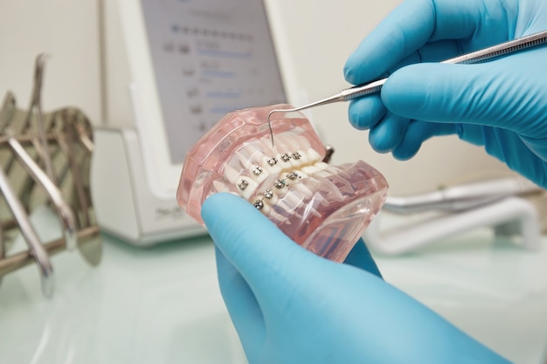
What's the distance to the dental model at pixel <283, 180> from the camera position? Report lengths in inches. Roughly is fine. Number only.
9

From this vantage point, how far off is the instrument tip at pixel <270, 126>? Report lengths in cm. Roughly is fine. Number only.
25

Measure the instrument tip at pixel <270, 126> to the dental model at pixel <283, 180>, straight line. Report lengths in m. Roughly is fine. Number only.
0.03

